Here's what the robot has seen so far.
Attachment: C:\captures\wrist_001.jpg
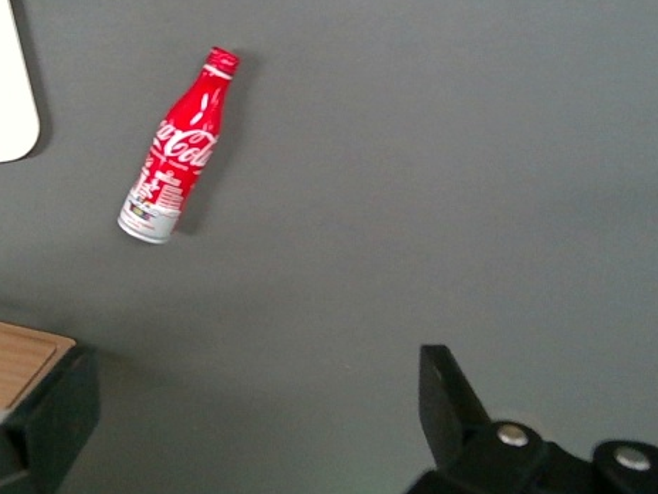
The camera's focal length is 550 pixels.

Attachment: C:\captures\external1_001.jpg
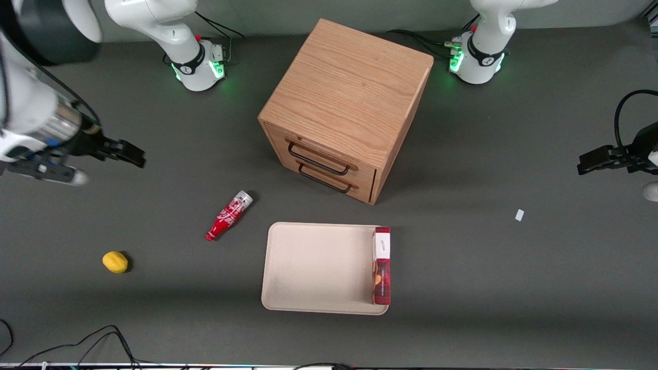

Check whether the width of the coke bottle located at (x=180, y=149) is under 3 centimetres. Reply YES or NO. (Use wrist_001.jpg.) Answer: NO.
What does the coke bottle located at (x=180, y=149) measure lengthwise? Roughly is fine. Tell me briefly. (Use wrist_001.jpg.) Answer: around 19 centimetres
